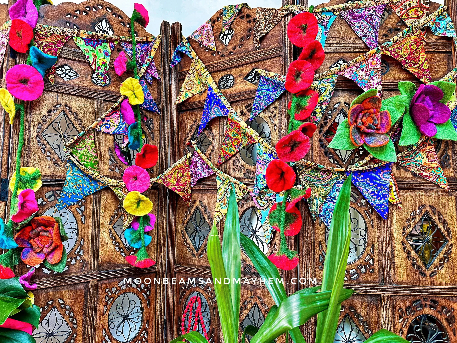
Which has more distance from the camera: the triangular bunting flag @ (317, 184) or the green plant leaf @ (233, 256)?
The triangular bunting flag
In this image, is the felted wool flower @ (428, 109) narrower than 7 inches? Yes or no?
Yes
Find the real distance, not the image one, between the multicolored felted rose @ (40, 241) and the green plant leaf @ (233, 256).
21.3 inches
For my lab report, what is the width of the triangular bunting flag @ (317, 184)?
5.8 inches
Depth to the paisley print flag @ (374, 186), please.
40.6 inches
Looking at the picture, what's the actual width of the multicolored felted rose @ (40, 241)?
5.6 inches
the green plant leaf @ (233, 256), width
1.7 inches
